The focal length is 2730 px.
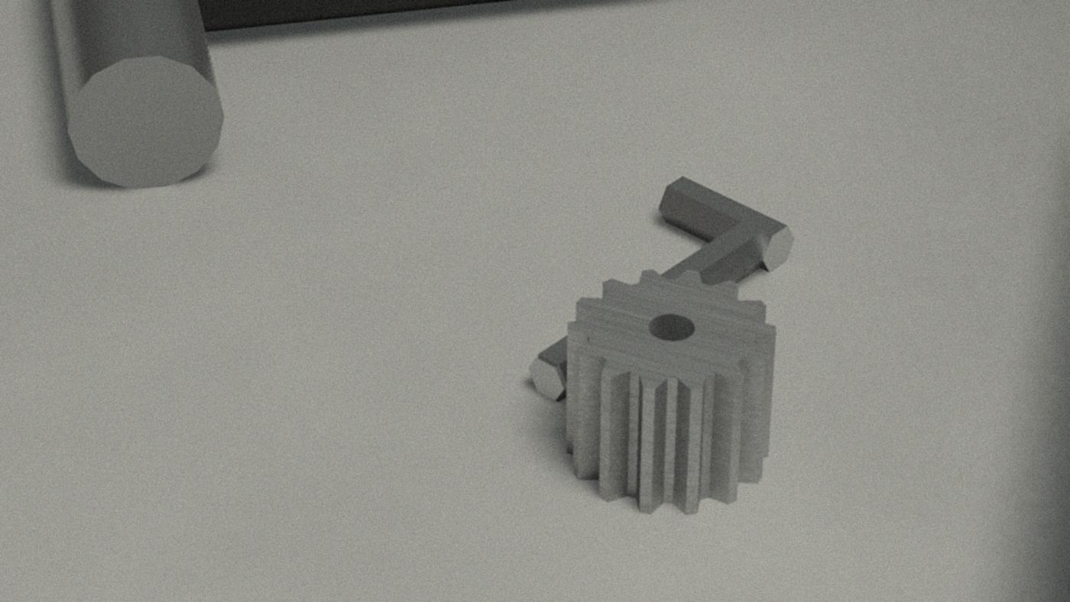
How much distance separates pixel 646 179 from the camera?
1.580 feet

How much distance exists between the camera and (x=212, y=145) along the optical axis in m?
0.477

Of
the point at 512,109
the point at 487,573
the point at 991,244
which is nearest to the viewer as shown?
the point at 487,573

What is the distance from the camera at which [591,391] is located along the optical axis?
40.3cm

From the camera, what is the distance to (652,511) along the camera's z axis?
1.331 feet

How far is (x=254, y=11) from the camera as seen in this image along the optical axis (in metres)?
0.513

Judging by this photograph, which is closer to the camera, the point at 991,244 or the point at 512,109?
the point at 991,244

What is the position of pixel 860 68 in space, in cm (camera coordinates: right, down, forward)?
(6.1, -4.4, 51.3)

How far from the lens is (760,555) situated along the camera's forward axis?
39.8 cm

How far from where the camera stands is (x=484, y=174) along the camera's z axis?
0.483 metres

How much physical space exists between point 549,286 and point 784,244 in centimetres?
4.0

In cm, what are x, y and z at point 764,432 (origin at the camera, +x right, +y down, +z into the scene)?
(3.4, 2.0, 40.8)

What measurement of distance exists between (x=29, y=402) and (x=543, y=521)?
0.086 m

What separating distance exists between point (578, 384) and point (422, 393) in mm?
37

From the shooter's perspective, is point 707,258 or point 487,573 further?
point 707,258

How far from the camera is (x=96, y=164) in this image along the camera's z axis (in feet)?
1.556

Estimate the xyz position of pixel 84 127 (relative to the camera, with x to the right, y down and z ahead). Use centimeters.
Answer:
(-7.8, -3.0, 47.0)

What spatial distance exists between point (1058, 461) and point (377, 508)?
10.4 centimetres

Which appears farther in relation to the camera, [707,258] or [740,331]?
[707,258]

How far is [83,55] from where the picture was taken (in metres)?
0.472

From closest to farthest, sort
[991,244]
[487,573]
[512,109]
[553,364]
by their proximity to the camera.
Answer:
[487,573] → [553,364] → [991,244] → [512,109]

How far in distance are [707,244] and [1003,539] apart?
78 mm

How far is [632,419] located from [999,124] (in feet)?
0.423
